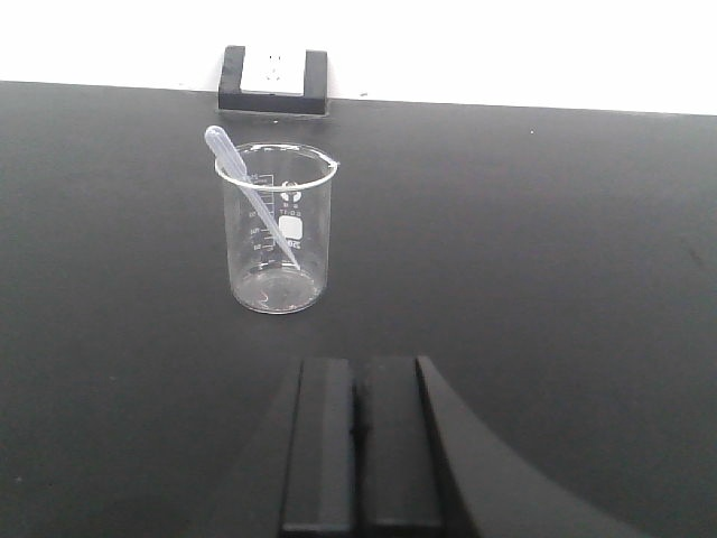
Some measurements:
1. How far from the surface at (458, 104) is the surface at (407, 450)?
81.7cm.
2. What's the distance from my viewpoint to the surface at (458, 104)?
85.0cm.
3. i need the depth for the surface at (29, 244)
43.6cm.
4. Is the surface at (707, 419) farther from the camera than the surface at (407, 450), or is it the other way around?
The surface at (707, 419).
5. How much distance separates the camera from the surface at (625, 182)?
61.7cm.
